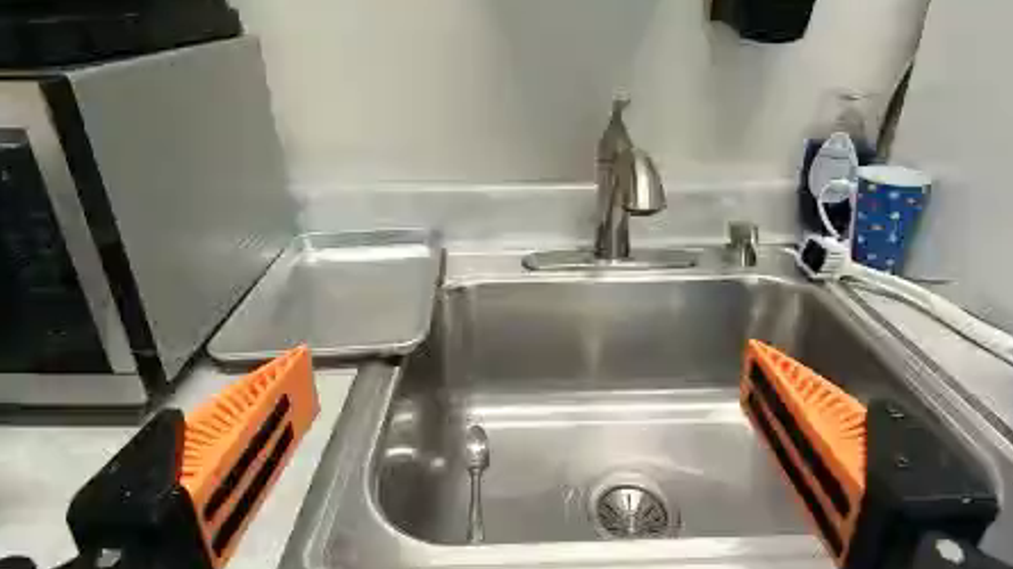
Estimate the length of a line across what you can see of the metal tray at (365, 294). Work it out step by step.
True size ≈ 23.5 cm
Edge pixels: (245, 298), (434, 293)
Size in pixels = sqrt((434 - 245)^2 + (298 - 293)^2) = 189 px
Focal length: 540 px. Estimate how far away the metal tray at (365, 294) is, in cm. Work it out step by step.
Distance = focal length * true size / size in pixels = 540 * 23.5 / 189 = 67.1 cm
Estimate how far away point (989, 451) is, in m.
0.477
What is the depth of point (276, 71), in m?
0.789
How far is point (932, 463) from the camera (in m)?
0.117
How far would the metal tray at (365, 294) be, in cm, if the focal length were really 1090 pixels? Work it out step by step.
Distance = focal length * true size / size in pixels = 1090 * 23.5 / 189 = 135.5 cm
